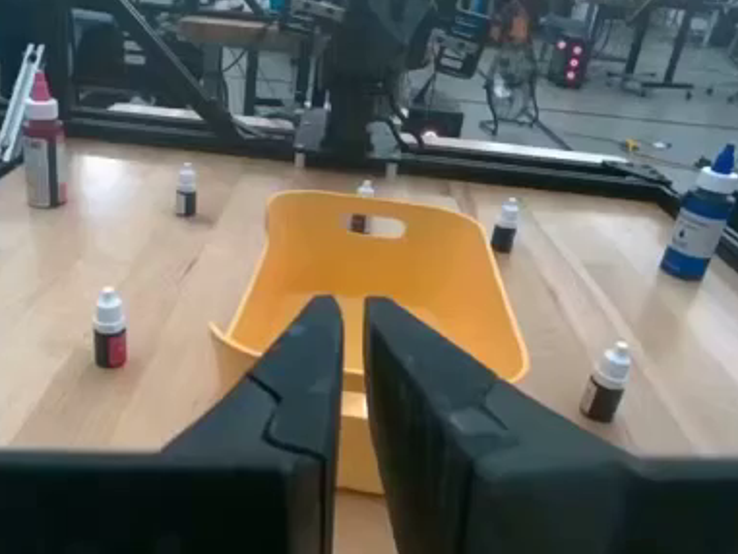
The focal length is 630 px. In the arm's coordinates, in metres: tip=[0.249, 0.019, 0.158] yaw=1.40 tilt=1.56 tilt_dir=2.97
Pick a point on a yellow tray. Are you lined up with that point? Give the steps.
Yellow tray: pixel (421, 262)
Going straight down, the gripper lands: below the picture
Error right in the picture ≈ 0.096 m
Error up in the picture ≈ 0.307 m
Picture right, in the arm's axes = (cos(yaw), sin(yaw)) = (cos(1.40), sin(1.40)) = (0.170, 0.985)
Picture up, in the arm's axes = (-sin(yaw), cos(yaw)) = (-0.985, 0.170)
Move = error right × picture right + error up × picture up = 0.096 × (0.170, 0.985) + 0.307 × (-0.985, 0.170) = (-0.286, 0.147) m
New position = tip + move = (0.249, 0.019) + (-0.286, 0.147) = (-0.037, 0.166) m
Length of the move = √((-0.286)² + 0.147²) = 0.322 m
Lined up (within 0.02 m)? 0.322 ≥ 0.02, so no
